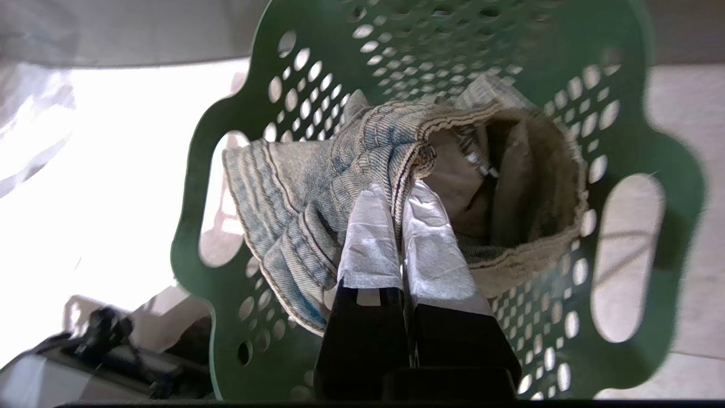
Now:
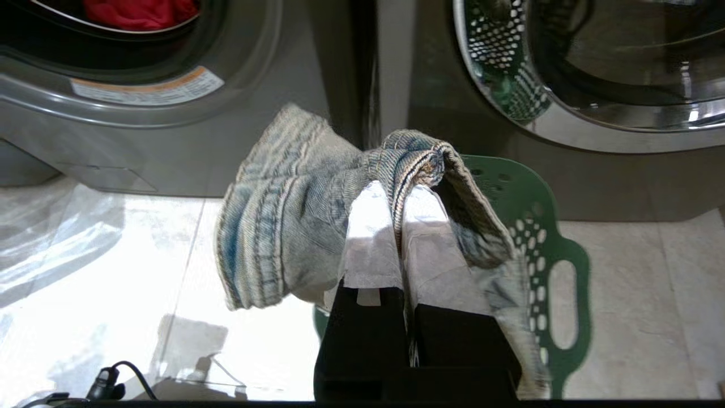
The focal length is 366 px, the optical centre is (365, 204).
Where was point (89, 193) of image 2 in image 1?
[34, 71]
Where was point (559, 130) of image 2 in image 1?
out of view
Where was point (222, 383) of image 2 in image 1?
hidden
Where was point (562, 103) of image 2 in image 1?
out of view
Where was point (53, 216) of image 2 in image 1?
[8, 102]
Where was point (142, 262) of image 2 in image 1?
[106, 151]
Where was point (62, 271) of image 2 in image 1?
[33, 164]
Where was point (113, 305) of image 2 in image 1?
[89, 200]
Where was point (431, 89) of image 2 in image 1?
out of view
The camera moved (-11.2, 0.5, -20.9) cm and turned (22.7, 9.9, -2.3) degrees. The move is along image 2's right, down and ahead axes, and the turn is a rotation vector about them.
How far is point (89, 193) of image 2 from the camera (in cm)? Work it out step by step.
In image 1: (34, 71)
Lens distortion: small
With the camera's turn undone = (34, 71) rotated by (-22.7, -9.9, 2.3) degrees = (-65, 196)
Disparity in x = -65 - 89 = -154 px
Pixels from centre = -65 - 365 = -430 px
Depth = (focal length * move right - pixels from centre * move ahead) / disparity = (366 * (-11.2) - (-430) * (-20.9)) / (-154) = (-4099.2 - 8987) / (-154) = -13086.2 / (-154) = 85.0 cm
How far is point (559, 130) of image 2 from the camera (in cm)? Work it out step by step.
In image 1: out of view, so can't triangulate
Depth by eye ≈ 46.1 cm
